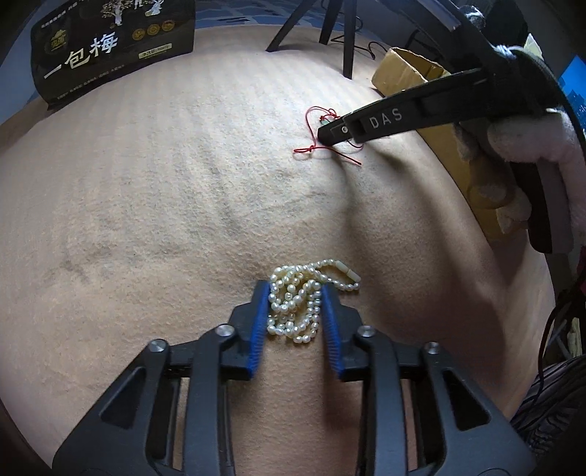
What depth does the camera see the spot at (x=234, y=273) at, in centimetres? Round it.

12 cm

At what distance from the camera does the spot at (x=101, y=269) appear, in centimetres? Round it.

10 cm

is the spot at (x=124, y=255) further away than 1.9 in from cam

Yes

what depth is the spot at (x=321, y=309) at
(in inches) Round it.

5 in

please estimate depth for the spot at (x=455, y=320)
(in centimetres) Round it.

14 cm

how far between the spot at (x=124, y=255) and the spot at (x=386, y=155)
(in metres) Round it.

0.22 m

